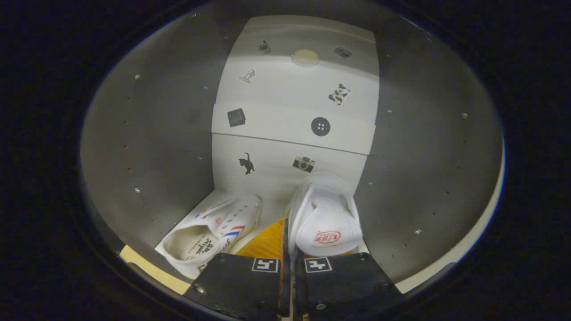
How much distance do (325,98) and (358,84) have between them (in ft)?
0.292

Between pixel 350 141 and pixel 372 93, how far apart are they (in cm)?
13.7

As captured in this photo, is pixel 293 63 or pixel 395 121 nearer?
pixel 395 121

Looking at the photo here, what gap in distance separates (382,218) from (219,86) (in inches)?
16.80

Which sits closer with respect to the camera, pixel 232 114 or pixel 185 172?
pixel 185 172

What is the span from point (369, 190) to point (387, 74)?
0.283 m

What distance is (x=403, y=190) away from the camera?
157mm

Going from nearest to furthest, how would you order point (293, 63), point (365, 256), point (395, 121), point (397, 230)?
point (365, 256), point (397, 230), point (395, 121), point (293, 63)

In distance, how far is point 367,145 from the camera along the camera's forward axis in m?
0.275

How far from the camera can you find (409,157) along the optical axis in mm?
155

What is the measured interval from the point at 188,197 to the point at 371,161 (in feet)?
1.220

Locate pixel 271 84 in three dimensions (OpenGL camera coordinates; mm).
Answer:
(-37, 185, -245)

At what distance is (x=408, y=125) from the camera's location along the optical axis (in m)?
0.158

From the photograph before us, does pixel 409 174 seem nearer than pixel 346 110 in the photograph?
Yes

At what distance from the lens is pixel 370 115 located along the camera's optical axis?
256 mm

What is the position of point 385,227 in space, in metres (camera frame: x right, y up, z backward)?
(0.148, -0.109, -0.174)

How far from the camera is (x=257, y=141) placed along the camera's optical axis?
0.283 metres

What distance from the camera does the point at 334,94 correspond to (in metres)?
0.247

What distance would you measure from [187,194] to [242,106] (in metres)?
0.226

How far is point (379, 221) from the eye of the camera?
0.193m

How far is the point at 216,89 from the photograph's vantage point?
0.239 metres

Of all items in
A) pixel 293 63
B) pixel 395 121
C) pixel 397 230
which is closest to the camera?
pixel 397 230

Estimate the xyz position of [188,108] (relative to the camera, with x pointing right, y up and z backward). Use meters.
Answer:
(-0.169, 0.111, -0.182)
